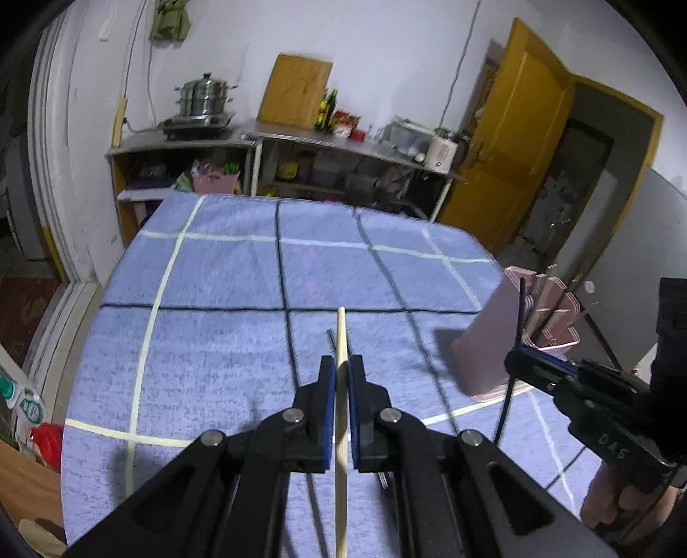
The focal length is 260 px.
Find the distance between the spot at (x=220, y=81) and the camera. Measure in mm.
815 mm
From where this photo was taken, how far away is the spot at (x=186, y=259) (mm)?
326 mm
what depth is the spot at (x=187, y=204) at
Measure in mm.
427 mm
Where along the depth axis is the spot at (x=276, y=170), counting from the camera (mm)?
1330 mm
Distance of the spot at (x=217, y=313) from the lens (mm)?
278 mm
Find the real distance, not the image one, between the spot at (x=186, y=259) and the spot at (x=187, y=204). Measure in mm.
179 mm
So how far away from us is the spot at (x=317, y=157) in this picture (mm)?
1355 mm
